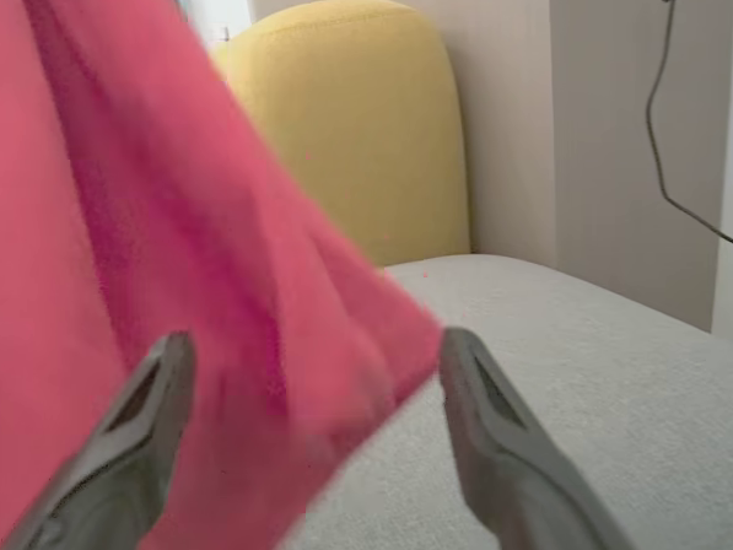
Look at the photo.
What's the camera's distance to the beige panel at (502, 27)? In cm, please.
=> 71.5
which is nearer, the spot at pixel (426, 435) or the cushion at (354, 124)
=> spot at pixel (426, 435)
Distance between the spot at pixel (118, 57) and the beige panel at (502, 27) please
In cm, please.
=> 67.4
